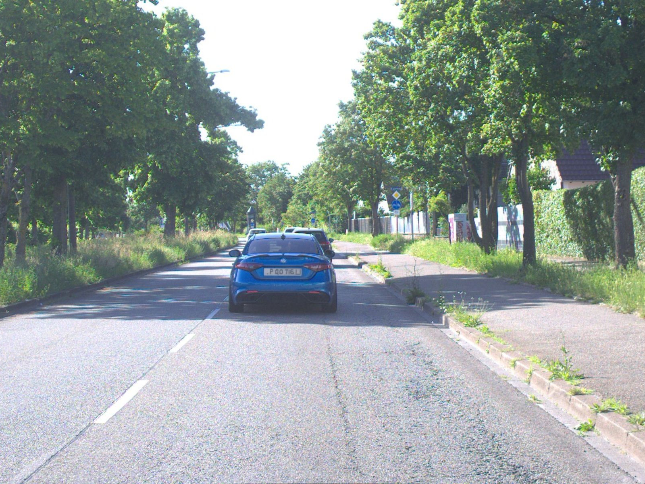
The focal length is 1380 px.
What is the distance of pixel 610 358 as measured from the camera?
14.5 m

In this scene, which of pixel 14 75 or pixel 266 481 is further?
pixel 14 75

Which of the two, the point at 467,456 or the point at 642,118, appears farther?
the point at 642,118

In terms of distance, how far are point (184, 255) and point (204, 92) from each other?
22.1m

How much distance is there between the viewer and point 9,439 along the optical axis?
10140 mm

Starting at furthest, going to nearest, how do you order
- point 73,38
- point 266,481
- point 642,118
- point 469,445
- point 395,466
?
1. point 73,38
2. point 642,118
3. point 469,445
4. point 395,466
5. point 266,481

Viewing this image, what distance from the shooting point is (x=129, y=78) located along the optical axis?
110 ft

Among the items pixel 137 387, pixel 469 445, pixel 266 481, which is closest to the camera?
pixel 266 481

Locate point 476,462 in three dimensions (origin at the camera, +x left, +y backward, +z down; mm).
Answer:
(-1039, -9313, 1477)

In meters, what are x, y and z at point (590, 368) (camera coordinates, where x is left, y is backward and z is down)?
(-2.69, -13.83, 1.25)

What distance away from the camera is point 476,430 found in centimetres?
1082

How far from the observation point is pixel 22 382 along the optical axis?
1419 centimetres

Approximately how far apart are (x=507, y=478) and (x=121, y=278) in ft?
102

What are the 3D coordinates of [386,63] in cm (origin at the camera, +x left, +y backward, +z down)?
(-195, -4171, -534)

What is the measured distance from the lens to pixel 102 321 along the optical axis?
23600 mm

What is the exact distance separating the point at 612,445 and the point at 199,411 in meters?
3.61

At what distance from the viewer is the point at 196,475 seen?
8742mm

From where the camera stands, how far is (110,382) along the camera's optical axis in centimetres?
1427

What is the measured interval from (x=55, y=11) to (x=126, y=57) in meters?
3.41

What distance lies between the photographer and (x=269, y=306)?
22.9 meters

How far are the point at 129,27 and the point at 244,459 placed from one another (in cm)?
2246

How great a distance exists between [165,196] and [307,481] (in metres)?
68.9

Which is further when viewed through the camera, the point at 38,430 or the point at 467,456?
the point at 38,430
